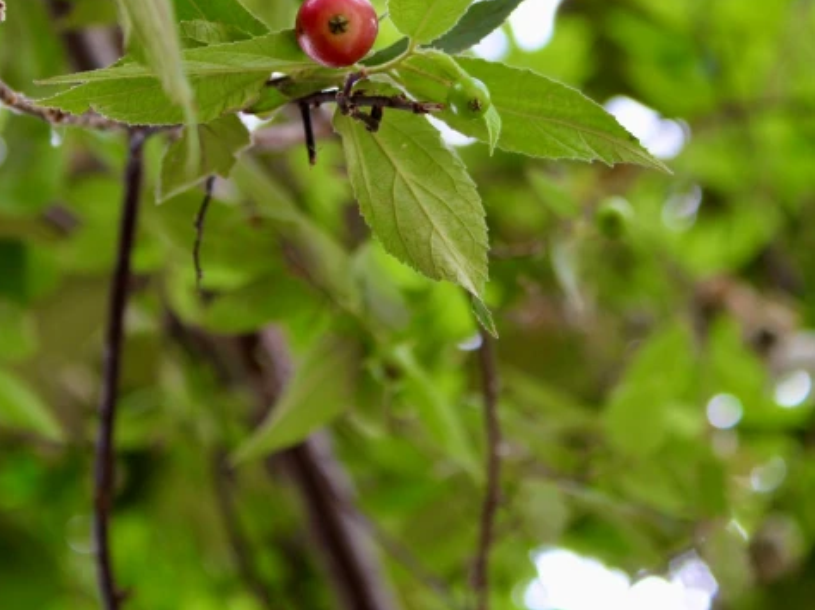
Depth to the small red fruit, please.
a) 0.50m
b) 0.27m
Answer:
b) 0.27m
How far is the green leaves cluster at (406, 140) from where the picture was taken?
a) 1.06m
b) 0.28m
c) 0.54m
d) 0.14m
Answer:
b) 0.28m
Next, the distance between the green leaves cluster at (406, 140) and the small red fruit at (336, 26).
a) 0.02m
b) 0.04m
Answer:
a) 0.02m
